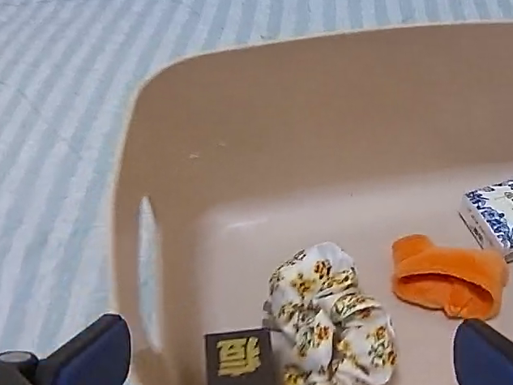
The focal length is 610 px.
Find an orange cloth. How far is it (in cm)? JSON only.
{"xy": [446, 280], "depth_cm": 32.0}
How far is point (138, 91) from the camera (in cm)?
27.8
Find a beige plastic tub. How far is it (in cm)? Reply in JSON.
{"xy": [455, 56], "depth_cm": 32.7}
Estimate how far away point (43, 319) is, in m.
0.31
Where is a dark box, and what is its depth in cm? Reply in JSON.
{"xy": [241, 372], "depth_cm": 26.9}
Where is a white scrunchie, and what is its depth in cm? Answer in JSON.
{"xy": [335, 332], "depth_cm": 28.5}
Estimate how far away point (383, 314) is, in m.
0.29
